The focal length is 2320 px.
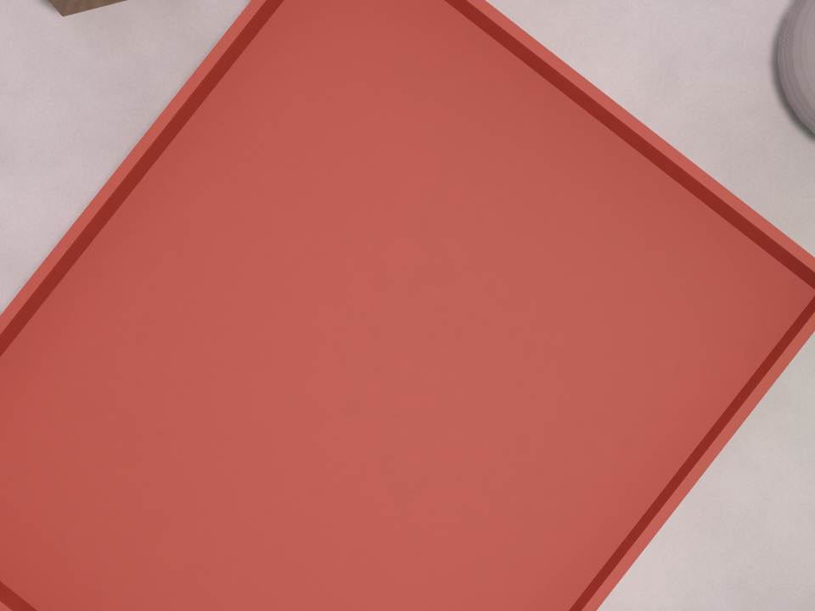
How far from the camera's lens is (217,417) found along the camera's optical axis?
2.255 ft

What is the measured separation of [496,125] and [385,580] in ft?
0.455

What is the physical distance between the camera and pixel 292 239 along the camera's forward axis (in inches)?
27.15

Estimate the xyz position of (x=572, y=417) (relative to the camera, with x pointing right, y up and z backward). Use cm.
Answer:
(4.9, -3.3, -68.7)

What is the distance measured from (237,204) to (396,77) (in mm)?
61

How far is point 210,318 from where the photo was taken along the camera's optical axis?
689 millimetres

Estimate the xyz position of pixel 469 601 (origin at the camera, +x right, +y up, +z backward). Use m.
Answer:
(0.018, -0.087, -0.685)

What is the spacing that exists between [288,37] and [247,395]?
107 millimetres

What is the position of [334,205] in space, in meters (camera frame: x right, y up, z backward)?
(-0.022, 0.030, -0.690)

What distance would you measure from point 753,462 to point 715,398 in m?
0.022

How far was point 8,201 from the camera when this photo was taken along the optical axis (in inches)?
27.29

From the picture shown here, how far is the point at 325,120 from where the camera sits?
27.21 inches

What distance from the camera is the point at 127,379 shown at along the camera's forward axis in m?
0.688

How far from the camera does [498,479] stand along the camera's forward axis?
68.6cm

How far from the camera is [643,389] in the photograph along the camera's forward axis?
0.687 metres

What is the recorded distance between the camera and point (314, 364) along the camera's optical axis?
68.8 centimetres

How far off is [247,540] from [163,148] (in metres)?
0.118

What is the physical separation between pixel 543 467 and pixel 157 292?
12.6 centimetres
